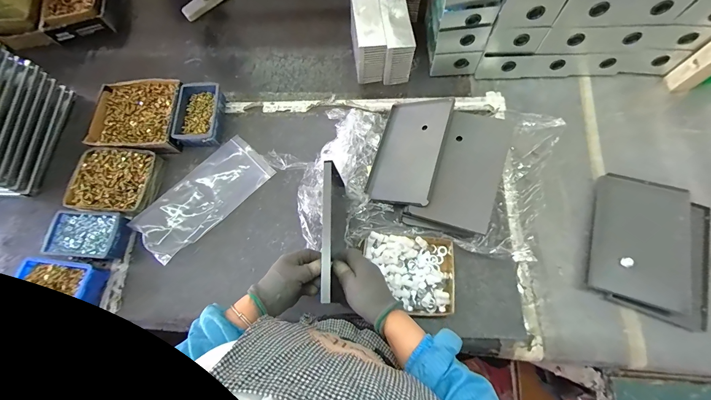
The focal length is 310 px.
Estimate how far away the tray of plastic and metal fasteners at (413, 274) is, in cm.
58.1
